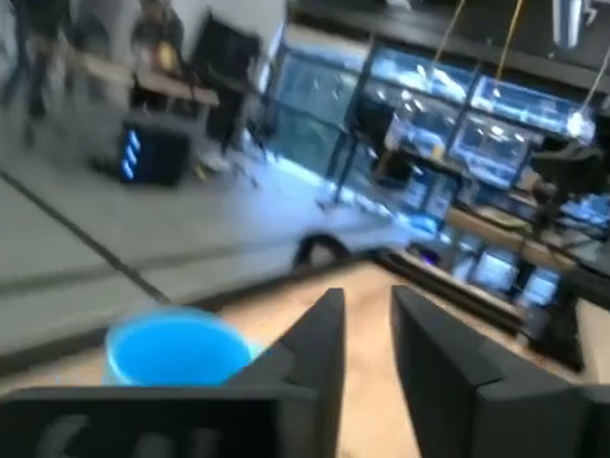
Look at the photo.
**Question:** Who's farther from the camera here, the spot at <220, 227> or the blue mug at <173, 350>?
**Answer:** the spot at <220, 227>

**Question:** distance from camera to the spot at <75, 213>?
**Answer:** 2.61 m

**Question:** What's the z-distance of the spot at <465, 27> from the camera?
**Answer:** 4.44 m

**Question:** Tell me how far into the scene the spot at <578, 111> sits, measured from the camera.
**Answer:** 4.01 m

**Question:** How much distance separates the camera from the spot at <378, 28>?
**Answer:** 4.87 m

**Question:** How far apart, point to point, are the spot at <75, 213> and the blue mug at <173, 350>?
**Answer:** 2.68 m

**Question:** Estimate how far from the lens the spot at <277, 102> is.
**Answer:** 5.52 m

